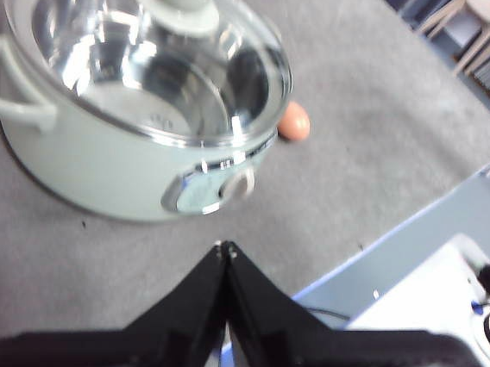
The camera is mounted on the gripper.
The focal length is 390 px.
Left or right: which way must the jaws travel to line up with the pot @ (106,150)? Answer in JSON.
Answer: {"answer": "left"}
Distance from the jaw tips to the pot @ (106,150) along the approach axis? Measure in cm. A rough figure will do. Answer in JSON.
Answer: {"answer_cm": 15}
